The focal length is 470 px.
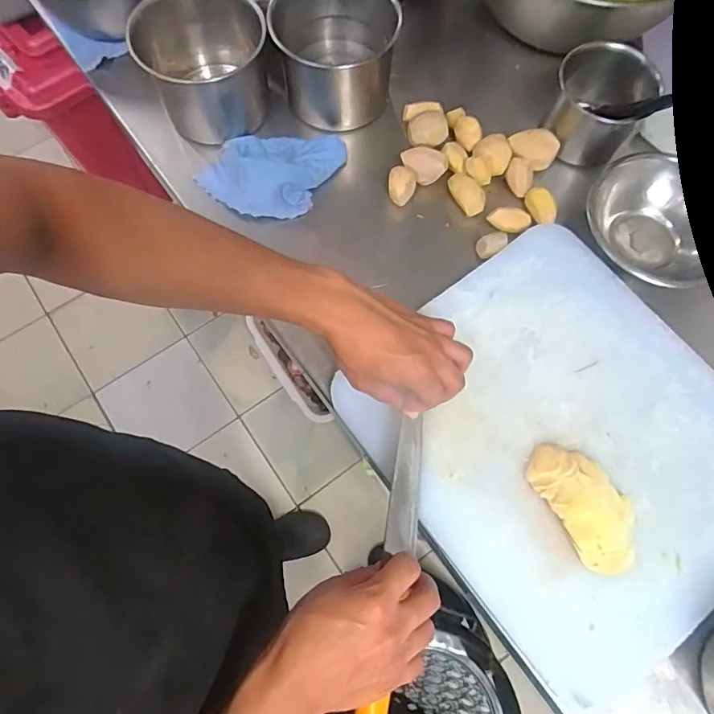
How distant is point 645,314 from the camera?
519 millimetres

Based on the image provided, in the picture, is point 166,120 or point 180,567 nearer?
point 180,567

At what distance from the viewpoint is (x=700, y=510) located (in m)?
0.453

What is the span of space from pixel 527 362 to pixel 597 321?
0.305 ft

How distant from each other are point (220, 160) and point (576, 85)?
46.1cm

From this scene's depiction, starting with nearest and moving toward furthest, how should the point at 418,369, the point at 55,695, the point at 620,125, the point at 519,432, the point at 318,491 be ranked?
the point at 55,695 < the point at 418,369 < the point at 519,432 < the point at 620,125 < the point at 318,491

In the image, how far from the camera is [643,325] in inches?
20.28

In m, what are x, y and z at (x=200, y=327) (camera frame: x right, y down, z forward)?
(-0.476, -0.089, 1.435)

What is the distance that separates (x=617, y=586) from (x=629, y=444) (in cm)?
13.5

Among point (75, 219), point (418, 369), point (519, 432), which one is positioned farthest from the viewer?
point (519, 432)

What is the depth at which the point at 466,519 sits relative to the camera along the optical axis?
1.513 ft

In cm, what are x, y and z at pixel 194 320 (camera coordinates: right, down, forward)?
(-49.1, -11.1, 143.1)

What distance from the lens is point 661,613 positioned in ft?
1.395

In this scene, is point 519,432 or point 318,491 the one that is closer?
point 519,432

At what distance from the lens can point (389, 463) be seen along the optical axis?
0.467 metres

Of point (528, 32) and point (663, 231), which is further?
point (528, 32)

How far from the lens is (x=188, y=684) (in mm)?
321

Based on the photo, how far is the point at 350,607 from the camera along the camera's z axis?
1.129 feet

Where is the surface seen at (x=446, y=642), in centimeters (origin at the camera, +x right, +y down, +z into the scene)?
(15.4, 49.2, 81.2)

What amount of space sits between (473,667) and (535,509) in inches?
20.71

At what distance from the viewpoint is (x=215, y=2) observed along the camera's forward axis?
0.586 meters

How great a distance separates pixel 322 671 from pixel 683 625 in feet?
1.088

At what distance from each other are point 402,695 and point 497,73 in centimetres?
101.2
